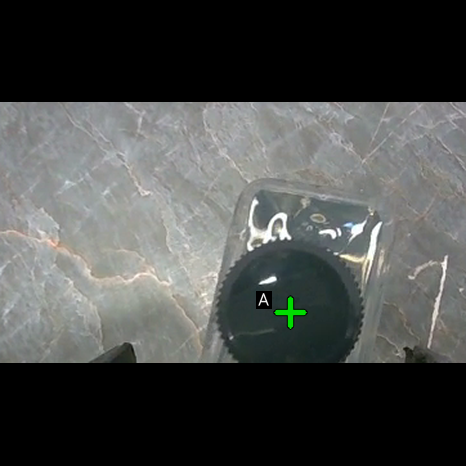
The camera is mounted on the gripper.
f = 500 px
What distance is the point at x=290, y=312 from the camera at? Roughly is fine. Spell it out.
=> One hundred eighteen millimetres
